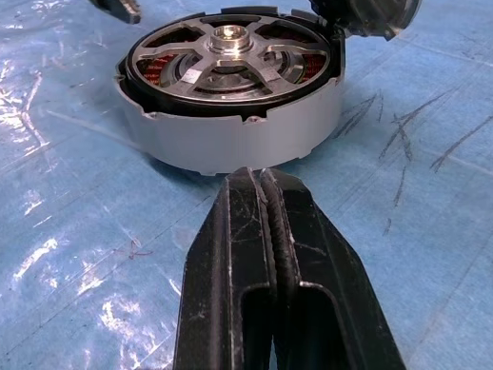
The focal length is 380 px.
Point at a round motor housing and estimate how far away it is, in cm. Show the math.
Location: (229, 89)
Edges: (121, 104), (342, 76)
Size in the image = sqrt((342 - 121)^2 + (104 - 76)^2) = 223 px
Real size: about 7.7 cm
Distance = focal length * real size / size in the image = 380 * 7.7 / 223 = 13.1 cm
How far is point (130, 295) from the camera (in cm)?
11.5
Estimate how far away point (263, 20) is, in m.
0.163
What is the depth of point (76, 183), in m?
0.157
